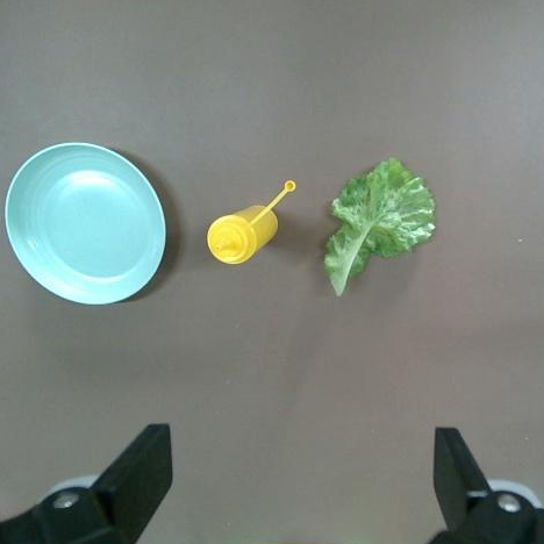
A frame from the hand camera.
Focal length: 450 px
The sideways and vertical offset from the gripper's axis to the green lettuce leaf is 0.065 m to the right and 0.083 m up.
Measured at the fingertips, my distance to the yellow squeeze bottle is 0.284 m.
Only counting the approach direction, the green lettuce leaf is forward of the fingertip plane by 0.392 m.
